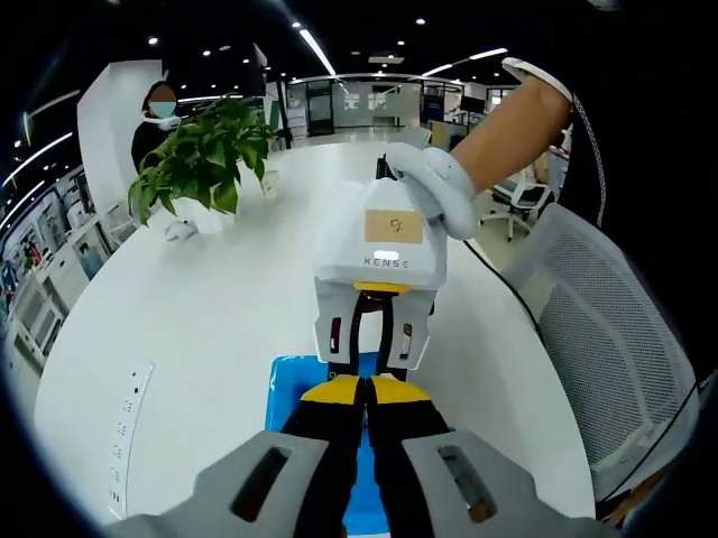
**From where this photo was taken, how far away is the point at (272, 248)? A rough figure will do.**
46 centimetres.

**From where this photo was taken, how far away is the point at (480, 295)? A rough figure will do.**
33 centimetres.

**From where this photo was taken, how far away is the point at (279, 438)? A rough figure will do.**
5 centimetres.

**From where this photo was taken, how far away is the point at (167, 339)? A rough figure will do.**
27 centimetres.

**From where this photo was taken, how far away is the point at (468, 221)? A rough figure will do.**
10 centimetres.

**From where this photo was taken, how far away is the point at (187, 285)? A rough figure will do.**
37 centimetres.

